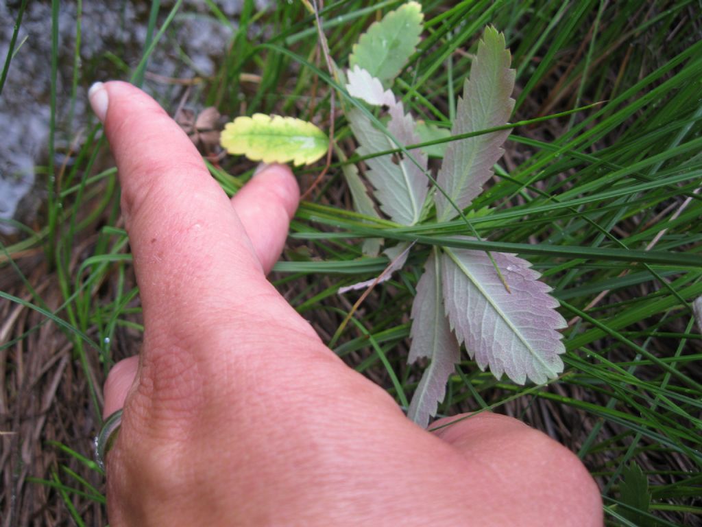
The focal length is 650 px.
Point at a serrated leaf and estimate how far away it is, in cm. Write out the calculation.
Position in the image: (476, 117)
Opposite edges: (450, 218), (502, 34)
Apparent size = √((502 − 450)² + (218 − 34)²) = 191 px
True size ≈ 5.1 cm
Distance = focal length × true size ÷ apparent size = 650 × 5.1 ÷ 191 = 17.4 cm
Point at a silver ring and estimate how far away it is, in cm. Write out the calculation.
Position in the image: (107, 437)
Opposite edges: (97, 464), (120, 408)
Apparent size = √((120 − 97)² + (464 − 408)²) = 61 px
True size ≈ 1.6 cm
Distance = focal length × true size ÷ apparent size = 650 × 1.6 ÷ 61 = 17.0 cm
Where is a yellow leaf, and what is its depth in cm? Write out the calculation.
Position in the image: (274, 140)
Opposite edges: (221, 134), (328, 144)
Apparent size = √((328 − 221)² + (144 − 134)²) = 107 px
True size ≈ 3.5 cm
Distance = focal length × true size ÷ apparent size = 650 × 3.5 ÷ 107 = 21.3 cm
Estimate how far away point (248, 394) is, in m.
0.141
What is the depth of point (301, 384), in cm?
14.1
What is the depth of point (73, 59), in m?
0.277
